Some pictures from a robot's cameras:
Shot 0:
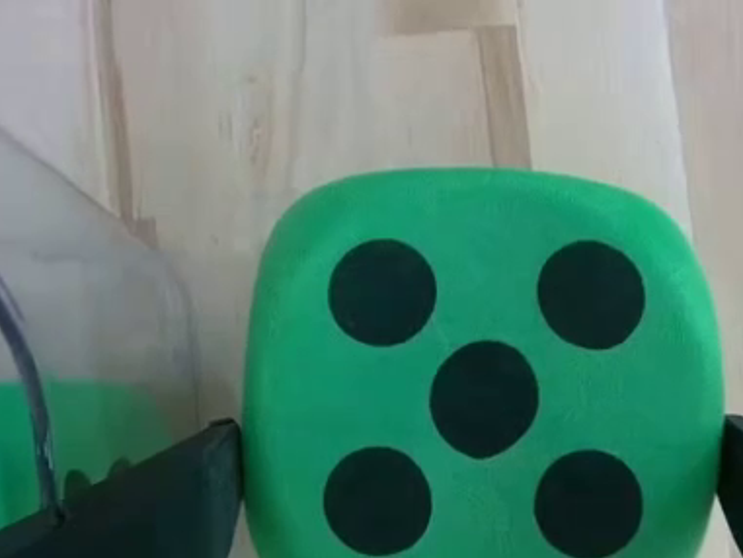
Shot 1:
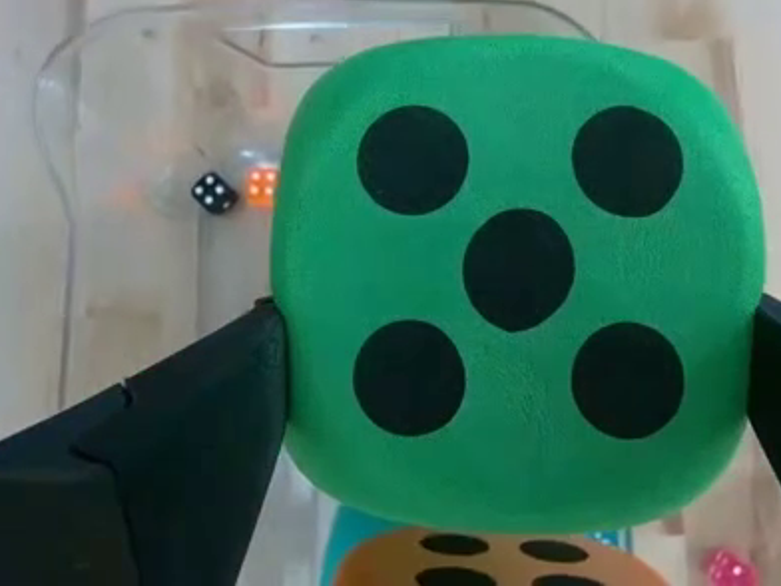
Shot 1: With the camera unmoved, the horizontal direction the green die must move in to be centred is left.
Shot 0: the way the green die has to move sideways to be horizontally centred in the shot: left.
